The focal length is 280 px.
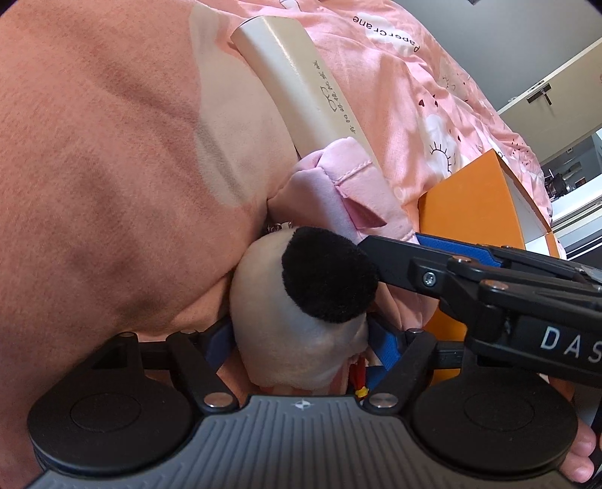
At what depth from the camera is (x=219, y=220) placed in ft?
0.369

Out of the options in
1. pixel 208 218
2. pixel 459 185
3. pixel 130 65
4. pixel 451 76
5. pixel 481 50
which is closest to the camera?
pixel 130 65

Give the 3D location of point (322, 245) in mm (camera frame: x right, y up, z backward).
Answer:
(8, 2, -109)

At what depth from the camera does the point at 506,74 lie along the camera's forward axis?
1.329 m

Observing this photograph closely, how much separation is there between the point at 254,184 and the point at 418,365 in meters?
0.106

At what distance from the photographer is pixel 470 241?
229 mm

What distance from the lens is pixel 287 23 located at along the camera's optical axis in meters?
0.166

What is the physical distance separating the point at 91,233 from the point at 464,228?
282mm

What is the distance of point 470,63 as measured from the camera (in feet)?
4.555

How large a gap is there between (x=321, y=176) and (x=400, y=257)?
4.8 cm

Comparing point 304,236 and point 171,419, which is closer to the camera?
point 171,419

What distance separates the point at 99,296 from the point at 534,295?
0.435ft

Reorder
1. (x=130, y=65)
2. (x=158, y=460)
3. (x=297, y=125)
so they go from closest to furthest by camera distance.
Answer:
(x=158, y=460)
(x=130, y=65)
(x=297, y=125)

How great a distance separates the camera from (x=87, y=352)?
0.067 metres

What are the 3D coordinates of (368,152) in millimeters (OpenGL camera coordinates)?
(55, 79, -213)

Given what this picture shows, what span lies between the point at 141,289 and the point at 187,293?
0.021 metres

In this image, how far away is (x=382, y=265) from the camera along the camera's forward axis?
4.65 inches

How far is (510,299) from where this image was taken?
0.220 ft

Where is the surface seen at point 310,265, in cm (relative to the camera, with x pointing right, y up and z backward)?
(0.4, -0.5, -10.5)

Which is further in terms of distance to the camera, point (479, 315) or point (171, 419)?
point (479, 315)

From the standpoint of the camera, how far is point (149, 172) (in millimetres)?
80

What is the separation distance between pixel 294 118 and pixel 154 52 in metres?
0.115

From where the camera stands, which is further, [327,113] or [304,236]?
[327,113]
